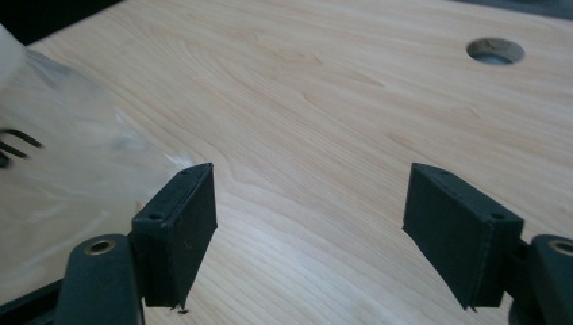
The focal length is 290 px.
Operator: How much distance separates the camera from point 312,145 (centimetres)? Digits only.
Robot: 24.3
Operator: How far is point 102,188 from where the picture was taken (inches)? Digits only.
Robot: 6.4
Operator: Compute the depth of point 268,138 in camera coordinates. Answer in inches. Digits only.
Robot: 10.0
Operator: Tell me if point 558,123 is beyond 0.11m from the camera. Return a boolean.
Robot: true
